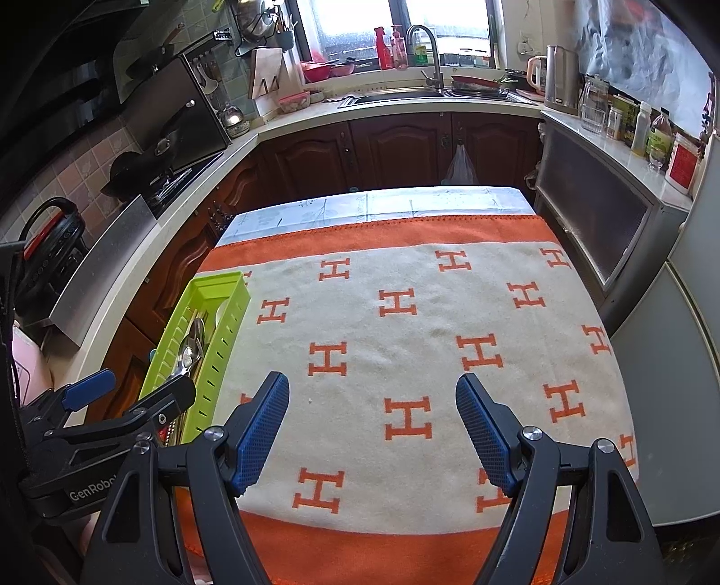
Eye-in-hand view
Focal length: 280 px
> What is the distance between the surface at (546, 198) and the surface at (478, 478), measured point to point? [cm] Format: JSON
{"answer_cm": 99.2}
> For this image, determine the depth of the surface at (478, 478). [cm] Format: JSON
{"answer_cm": 20.8}
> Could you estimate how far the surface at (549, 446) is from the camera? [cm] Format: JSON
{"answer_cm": 6.5}
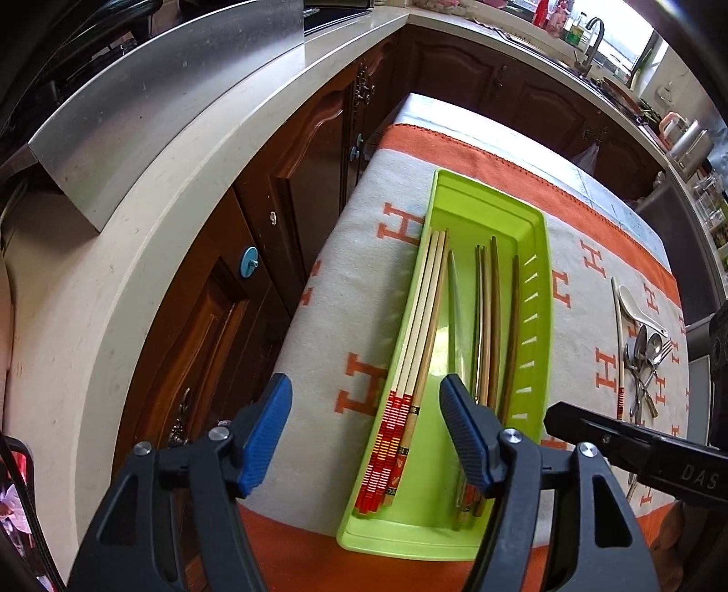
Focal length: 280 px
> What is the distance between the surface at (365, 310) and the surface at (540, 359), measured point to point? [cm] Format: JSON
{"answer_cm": 14.2}
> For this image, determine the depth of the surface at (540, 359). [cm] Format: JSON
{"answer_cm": 17.6}
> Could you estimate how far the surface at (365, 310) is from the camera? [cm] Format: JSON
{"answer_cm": 21.7}
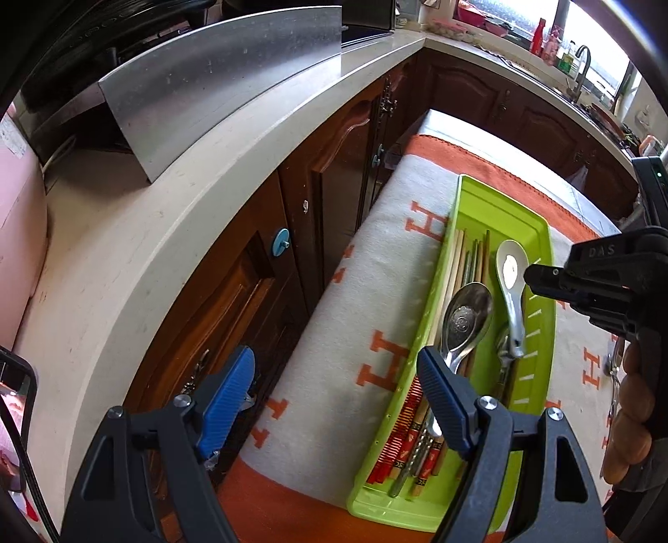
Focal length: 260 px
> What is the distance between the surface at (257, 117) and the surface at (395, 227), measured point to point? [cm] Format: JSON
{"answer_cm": 16.2}
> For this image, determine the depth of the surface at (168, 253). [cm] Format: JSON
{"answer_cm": 12.2}
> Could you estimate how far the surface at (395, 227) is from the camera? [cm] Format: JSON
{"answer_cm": 24.1}
